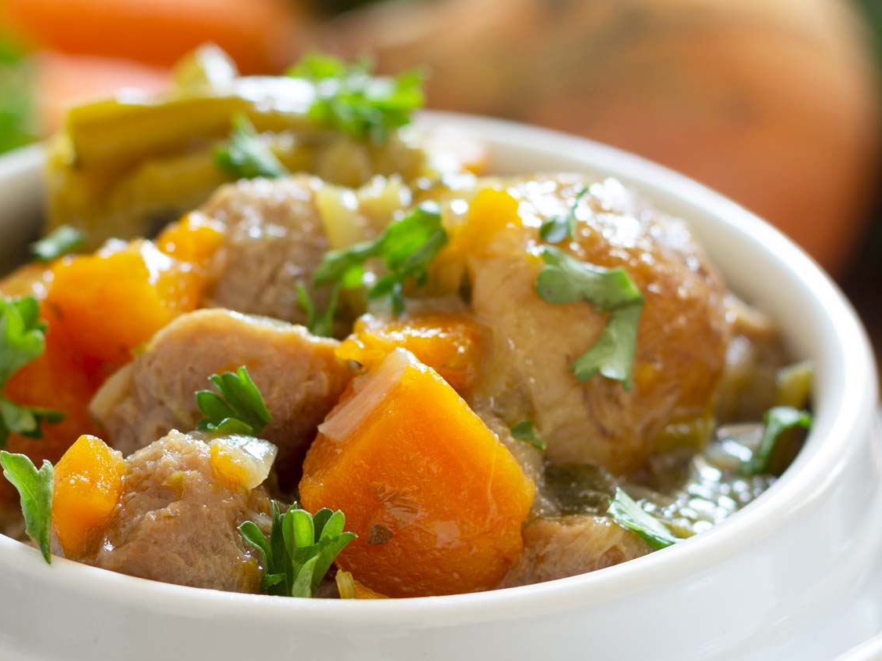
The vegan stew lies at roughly 21.2cm from the camera.
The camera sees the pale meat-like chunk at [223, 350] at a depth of 21.4cm.
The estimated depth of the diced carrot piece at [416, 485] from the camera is 19.9cm.
